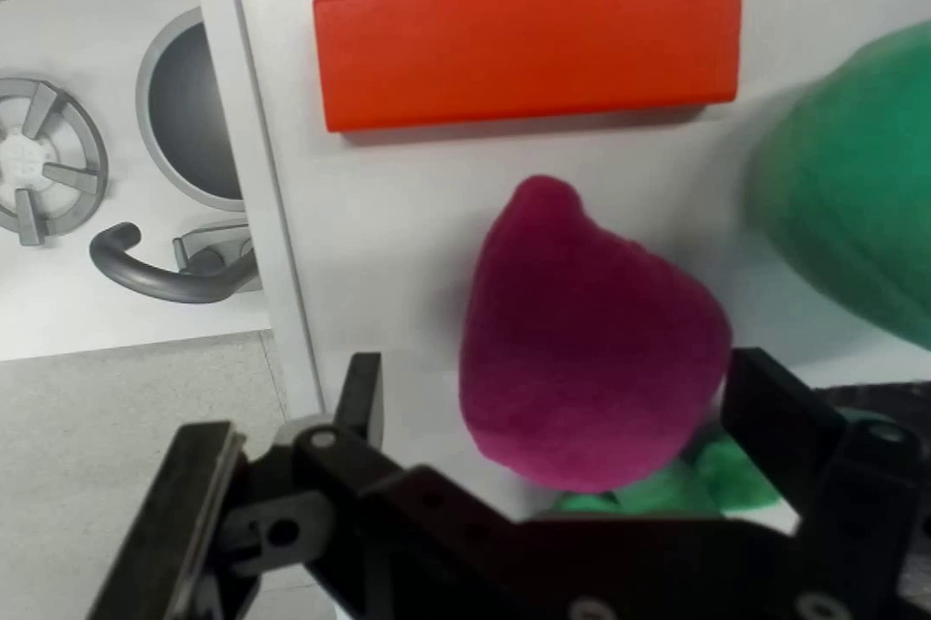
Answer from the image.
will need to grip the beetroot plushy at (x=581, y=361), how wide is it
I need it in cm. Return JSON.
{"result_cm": 5.8}

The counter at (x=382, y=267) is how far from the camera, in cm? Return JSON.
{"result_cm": 16.6}

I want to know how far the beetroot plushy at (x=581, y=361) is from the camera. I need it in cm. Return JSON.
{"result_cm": 13.2}

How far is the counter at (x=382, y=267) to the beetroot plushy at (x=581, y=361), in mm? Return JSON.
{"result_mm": 60}

